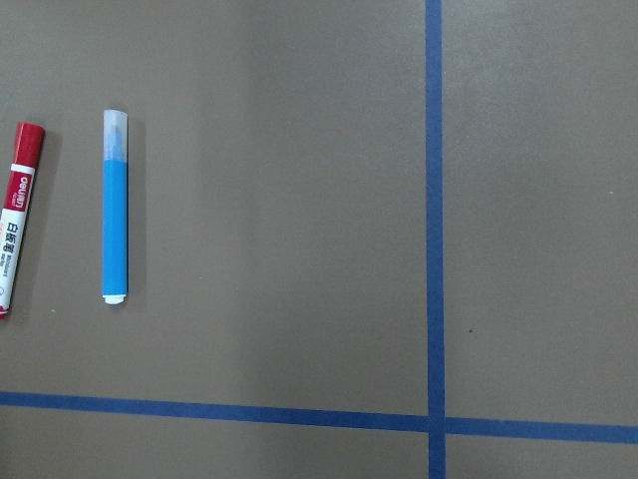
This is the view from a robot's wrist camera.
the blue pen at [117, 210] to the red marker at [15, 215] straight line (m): 0.081
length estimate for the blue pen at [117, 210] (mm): 135
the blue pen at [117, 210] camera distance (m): 0.319
